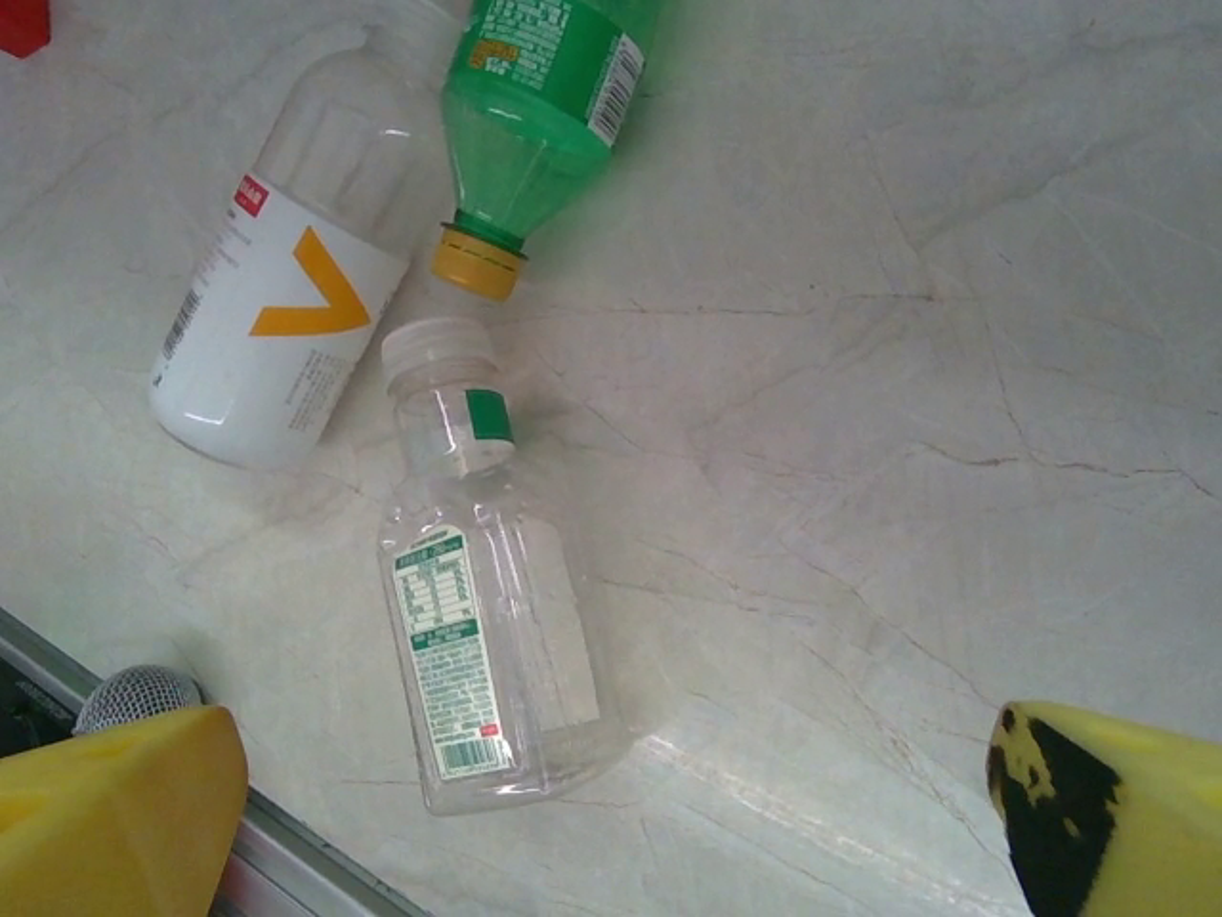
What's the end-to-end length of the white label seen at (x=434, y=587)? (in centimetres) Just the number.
7.2
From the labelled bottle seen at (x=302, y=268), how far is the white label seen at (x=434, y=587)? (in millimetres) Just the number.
125
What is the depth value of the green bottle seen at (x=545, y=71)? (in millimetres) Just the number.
230
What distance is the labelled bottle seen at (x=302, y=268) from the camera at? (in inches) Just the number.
10.5
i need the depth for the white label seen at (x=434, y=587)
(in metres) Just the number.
0.232
